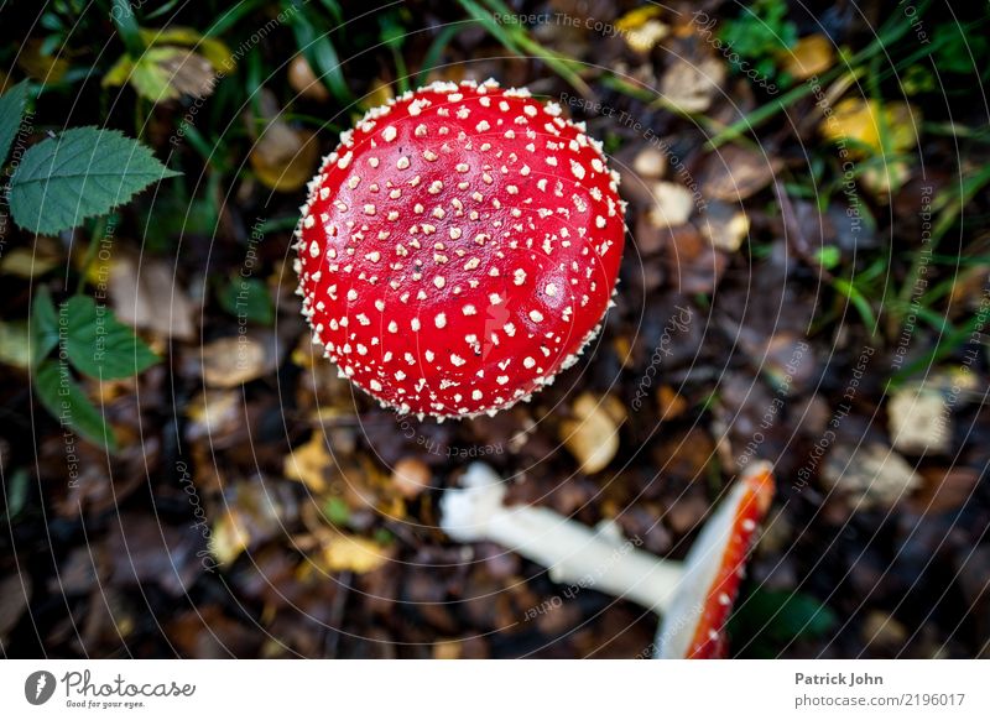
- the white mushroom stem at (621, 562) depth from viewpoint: 34.1 cm
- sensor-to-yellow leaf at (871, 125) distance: 32.3 cm
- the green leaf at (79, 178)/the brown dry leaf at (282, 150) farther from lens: The brown dry leaf
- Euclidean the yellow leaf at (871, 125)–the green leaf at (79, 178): 32.9 cm
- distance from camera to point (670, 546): 34.6 cm
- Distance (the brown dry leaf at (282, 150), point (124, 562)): 19.5 cm
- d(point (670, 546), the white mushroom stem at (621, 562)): 2.6 cm
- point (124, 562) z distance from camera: 31.5 cm
